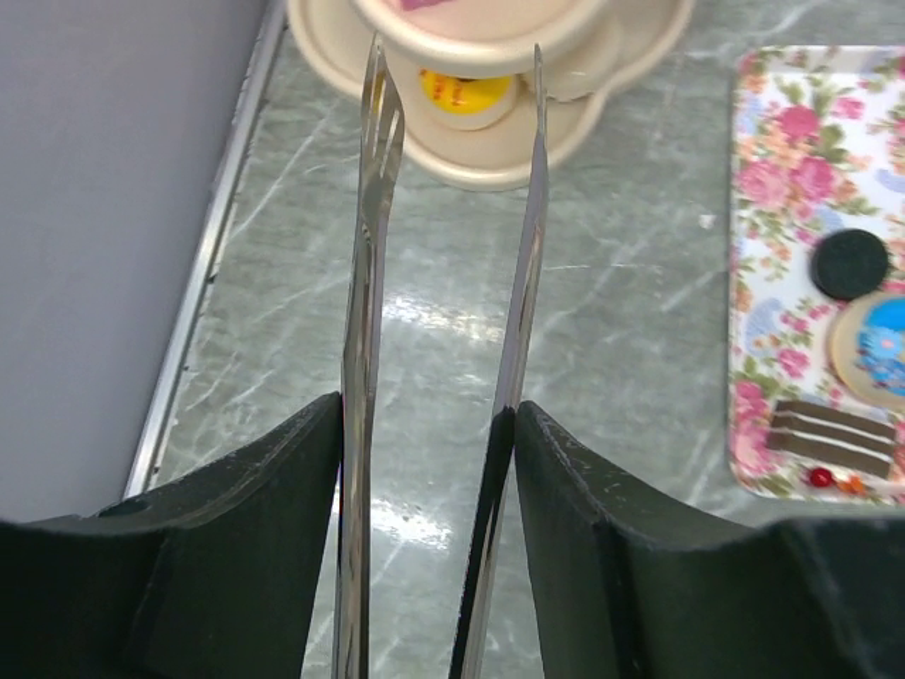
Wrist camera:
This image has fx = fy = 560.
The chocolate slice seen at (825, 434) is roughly 3.2 cm across.
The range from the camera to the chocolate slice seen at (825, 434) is 33.1 cm.
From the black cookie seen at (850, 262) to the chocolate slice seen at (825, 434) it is 11.3 cm.
